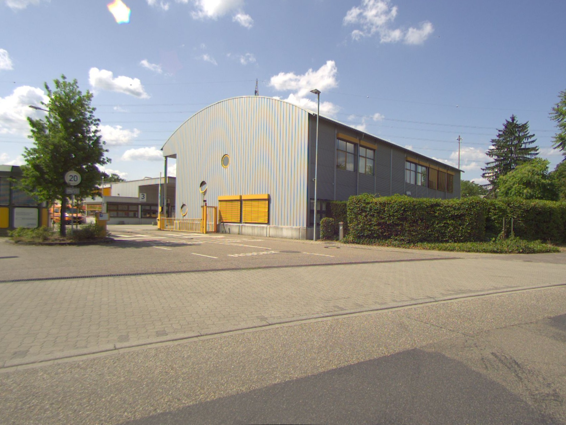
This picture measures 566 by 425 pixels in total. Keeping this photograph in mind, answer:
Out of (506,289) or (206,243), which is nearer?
(506,289)

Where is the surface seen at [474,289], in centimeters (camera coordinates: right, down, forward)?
(427, 165, 773)

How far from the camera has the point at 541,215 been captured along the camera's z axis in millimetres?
18372

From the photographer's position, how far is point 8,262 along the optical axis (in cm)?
951

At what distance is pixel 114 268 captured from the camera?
8868 mm

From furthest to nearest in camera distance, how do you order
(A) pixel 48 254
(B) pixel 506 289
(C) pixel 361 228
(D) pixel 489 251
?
(C) pixel 361 228
(D) pixel 489 251
(A) pixel 48 254
(B) pixel 506 289

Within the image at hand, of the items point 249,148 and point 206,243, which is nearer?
point 206,243

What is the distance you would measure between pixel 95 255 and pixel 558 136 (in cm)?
2961

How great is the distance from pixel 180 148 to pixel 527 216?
25.0 m

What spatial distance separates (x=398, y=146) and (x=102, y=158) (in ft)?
77.1

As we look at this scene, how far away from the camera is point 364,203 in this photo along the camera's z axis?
18.0 m

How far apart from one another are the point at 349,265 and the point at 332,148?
1390 centimetres

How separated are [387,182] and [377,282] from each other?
73.1ft

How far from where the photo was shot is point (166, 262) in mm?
10026

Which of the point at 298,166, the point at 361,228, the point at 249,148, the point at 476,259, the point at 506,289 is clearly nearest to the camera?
the point at 506,289

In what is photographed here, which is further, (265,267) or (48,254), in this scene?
(48,254)

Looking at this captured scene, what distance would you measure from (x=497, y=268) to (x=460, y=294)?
425 centimetres

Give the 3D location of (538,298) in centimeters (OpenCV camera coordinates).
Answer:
(503, 162, 680)

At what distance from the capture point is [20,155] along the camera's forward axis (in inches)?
594

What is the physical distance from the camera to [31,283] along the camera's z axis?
22.8 ft

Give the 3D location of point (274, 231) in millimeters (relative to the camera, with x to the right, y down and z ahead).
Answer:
(-533, 1121, 21958)

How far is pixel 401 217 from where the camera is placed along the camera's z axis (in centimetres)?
1753

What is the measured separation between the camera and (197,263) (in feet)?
32.3
